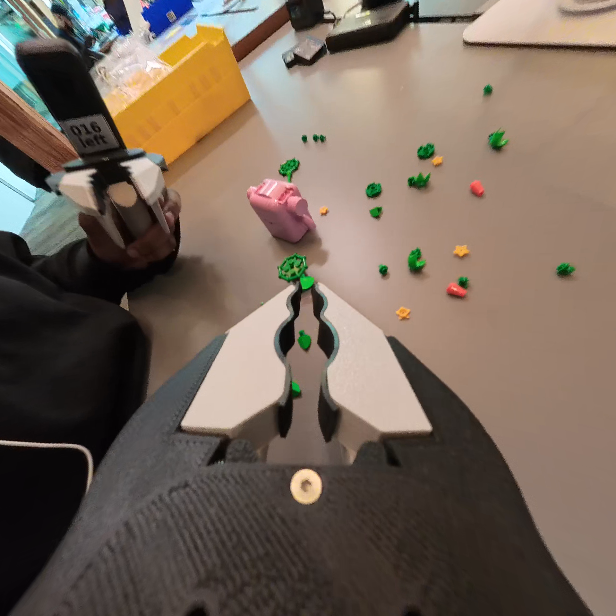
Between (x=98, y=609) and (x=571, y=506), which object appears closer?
(x=98, y=609)

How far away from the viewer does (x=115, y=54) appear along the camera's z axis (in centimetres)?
52.2

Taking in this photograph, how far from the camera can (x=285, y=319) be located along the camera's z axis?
102 mm

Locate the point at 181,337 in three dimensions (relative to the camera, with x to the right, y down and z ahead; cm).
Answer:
(-13.3, 3.1, 27.2)

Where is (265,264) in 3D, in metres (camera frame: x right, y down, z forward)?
(-0.045, -0.046, 0.275)

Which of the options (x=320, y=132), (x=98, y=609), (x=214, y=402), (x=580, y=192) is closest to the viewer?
(x=98, y=609)

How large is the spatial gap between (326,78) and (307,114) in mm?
93

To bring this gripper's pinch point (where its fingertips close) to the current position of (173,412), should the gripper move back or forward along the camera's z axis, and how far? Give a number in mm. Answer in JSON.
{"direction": "back", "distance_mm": 85}

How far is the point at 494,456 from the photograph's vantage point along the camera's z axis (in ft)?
0.193

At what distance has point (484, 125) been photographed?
24.6 centimetres

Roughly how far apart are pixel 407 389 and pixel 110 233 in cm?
25.4

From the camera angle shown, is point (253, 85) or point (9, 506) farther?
point (253, 85)

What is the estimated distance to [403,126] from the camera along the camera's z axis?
0.291 meters

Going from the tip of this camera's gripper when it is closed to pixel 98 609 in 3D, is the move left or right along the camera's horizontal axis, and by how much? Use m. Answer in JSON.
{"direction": "left", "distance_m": 0.030}

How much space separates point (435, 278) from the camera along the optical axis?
7.67 inches

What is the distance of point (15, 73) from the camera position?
3.995 meters

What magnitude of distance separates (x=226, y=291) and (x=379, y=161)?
21.7cm

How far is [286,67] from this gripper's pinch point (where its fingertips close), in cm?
59.0

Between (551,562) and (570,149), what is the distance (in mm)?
280

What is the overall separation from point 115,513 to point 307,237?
0.820ft

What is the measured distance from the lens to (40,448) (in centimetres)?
17.1

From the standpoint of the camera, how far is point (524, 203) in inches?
7.68

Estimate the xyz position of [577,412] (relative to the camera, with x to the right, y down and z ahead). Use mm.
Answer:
(138, 54, 132)

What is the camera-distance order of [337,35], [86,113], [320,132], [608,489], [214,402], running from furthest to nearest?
[337,35], [320,132], [86,113], [608,489], [214,402]

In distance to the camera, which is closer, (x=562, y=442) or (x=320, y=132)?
(x=562, y=442)

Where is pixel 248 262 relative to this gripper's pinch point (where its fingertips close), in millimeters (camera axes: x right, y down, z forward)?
(-66, -36, 134)

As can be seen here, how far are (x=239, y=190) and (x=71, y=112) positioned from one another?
0.578 ft
